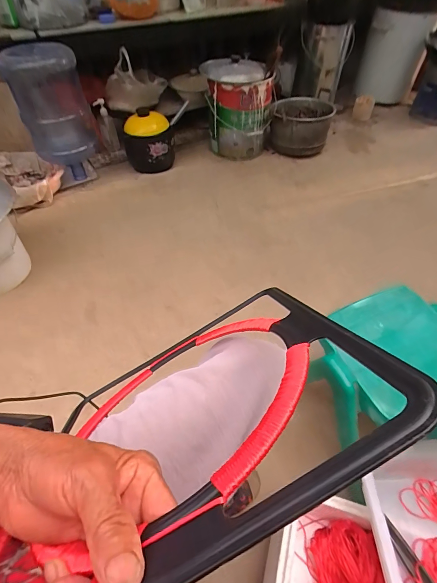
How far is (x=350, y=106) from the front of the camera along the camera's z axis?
1.95 m

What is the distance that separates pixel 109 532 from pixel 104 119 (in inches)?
72.22

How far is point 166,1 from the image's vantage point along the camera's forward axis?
124.7cm

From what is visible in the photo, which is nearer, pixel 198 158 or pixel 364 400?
pixel 364 400

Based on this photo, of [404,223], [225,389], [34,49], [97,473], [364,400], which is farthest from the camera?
[34,49]

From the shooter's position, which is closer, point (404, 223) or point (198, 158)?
point (404, 223)

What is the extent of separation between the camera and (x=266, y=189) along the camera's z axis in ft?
4.53

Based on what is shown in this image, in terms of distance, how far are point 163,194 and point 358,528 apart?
1259 millimetres

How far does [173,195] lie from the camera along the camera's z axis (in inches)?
53.55

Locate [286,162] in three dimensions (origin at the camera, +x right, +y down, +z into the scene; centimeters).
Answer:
(31.9, -60.9, 150.3)

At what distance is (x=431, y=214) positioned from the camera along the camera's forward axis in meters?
1.24

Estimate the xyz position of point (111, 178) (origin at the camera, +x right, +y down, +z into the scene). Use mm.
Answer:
(-497, -525, 1481)

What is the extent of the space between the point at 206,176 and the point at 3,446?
136.4 cm

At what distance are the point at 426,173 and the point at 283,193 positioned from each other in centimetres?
75.2

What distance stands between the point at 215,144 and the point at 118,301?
3.073ft

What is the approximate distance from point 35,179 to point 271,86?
3.532 feet

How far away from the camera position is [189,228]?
1325 millimetres

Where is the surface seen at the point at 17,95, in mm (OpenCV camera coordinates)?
(-819, -800, 1297)

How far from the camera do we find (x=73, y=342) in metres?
0.94

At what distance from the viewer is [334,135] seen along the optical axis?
5.319ft

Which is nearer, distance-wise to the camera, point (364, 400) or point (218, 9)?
point (364, 400)

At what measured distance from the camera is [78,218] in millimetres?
1243

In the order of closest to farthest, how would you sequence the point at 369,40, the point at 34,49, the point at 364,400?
the point at 364,400, the point at 34,49, the point at 369,40
